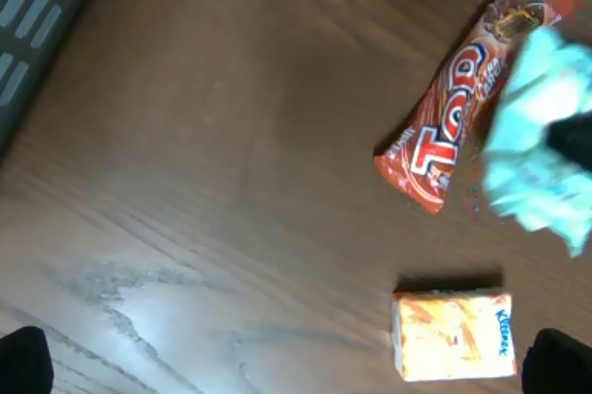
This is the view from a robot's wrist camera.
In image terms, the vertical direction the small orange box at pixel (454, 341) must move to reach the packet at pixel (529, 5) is up.
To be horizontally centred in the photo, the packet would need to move left.
